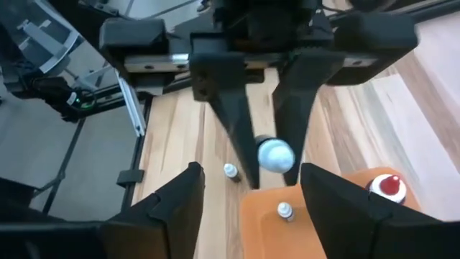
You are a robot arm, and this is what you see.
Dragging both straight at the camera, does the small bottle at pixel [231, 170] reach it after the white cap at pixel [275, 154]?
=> yes
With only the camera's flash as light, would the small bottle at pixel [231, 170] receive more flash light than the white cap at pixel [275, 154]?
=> no
